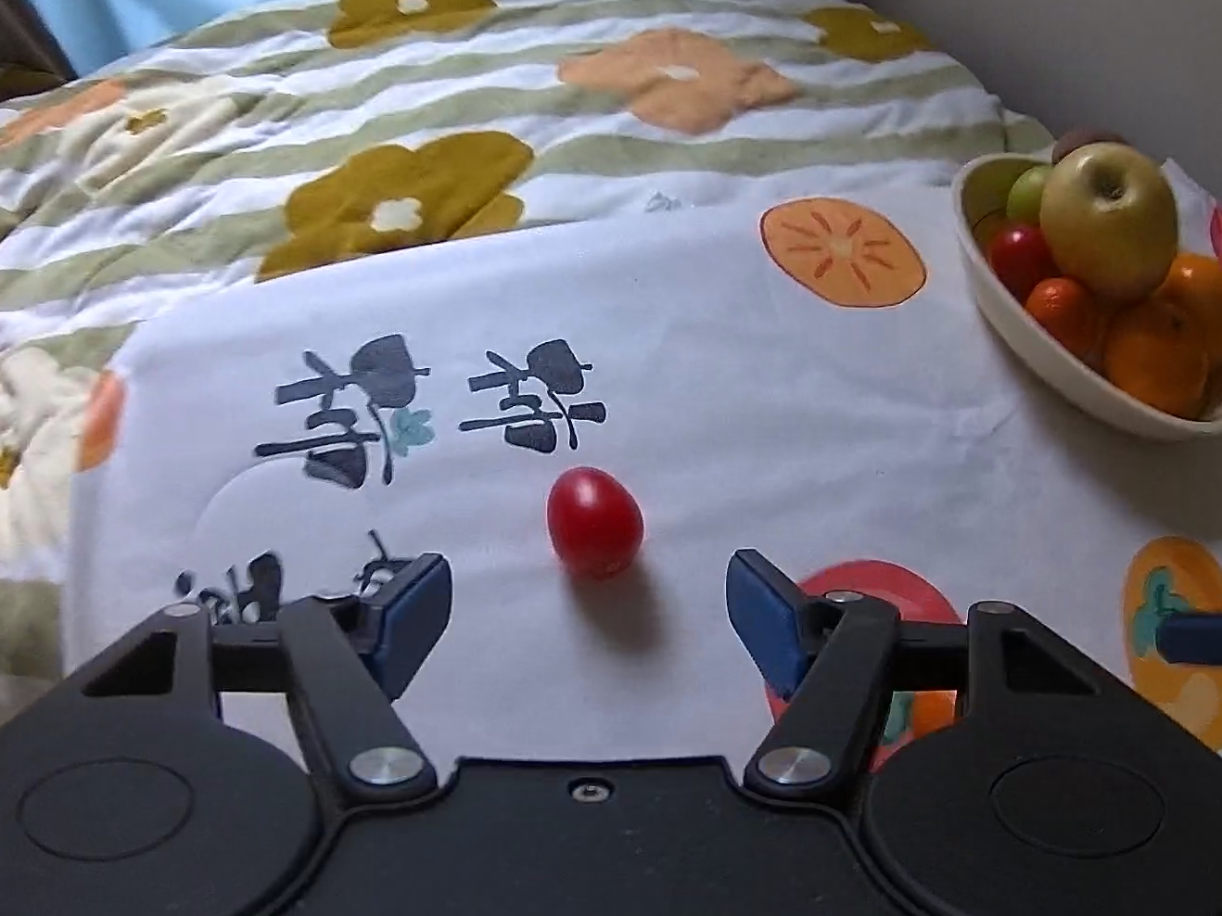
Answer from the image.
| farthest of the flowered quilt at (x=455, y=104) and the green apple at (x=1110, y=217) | flowered quilt |
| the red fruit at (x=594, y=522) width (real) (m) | 0.03 |
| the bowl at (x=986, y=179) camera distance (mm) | 322 |
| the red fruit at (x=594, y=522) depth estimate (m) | 0.20 |
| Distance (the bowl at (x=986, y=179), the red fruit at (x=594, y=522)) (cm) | 29 |
